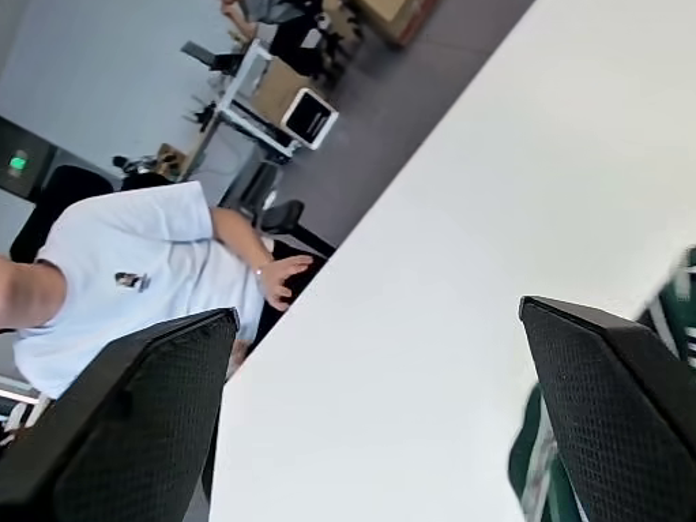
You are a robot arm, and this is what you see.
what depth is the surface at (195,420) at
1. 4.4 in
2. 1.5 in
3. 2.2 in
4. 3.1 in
4

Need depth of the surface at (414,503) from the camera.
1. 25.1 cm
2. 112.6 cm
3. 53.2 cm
1

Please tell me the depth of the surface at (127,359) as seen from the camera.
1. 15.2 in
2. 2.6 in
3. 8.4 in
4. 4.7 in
2

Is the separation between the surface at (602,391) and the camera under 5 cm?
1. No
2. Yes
1

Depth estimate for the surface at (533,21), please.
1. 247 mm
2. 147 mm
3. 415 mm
3

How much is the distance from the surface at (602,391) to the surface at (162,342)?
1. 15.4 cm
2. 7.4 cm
2

